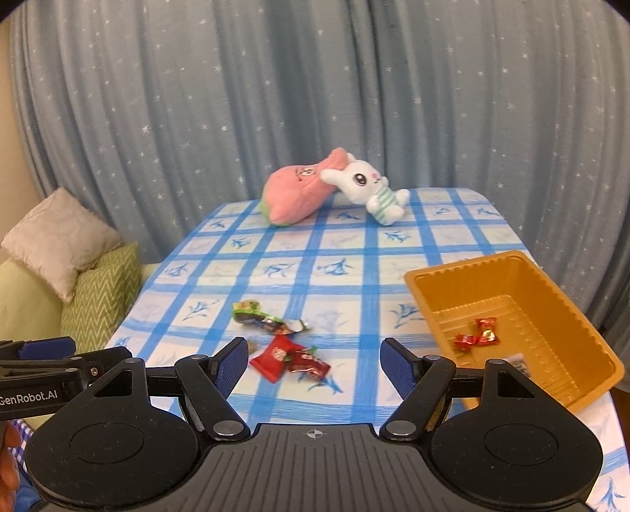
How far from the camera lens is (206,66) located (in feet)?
2.239

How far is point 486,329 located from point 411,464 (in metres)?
0.371

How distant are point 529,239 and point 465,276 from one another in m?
0.789

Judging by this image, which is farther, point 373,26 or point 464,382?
point 373,26

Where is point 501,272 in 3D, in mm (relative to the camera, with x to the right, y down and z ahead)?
(292, -1, 394)

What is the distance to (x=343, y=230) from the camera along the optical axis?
65.2cm

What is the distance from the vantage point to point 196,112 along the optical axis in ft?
2.565

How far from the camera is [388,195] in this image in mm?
608

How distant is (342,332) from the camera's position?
0.412 metres

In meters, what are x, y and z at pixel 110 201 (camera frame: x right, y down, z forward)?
(-0.861, -0.303, 1.009)

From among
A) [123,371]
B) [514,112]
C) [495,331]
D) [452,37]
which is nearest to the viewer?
[123,371]

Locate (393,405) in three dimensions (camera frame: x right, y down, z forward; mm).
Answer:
(91, 152, 306)

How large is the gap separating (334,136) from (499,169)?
52.5 centimetres

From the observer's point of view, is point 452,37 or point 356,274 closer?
point 356,274

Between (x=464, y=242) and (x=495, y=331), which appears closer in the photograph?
(x=495, y=331)

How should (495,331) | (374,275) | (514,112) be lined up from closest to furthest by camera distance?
(495,331) < (374,275) < (514,112)

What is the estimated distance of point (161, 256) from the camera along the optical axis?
1.209m

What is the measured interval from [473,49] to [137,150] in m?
1.134

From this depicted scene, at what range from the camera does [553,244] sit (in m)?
0.894

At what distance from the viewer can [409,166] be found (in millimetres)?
787

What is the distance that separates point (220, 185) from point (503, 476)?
1021 millimetres

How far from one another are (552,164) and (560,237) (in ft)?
1.000

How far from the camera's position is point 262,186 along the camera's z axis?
3.026ft
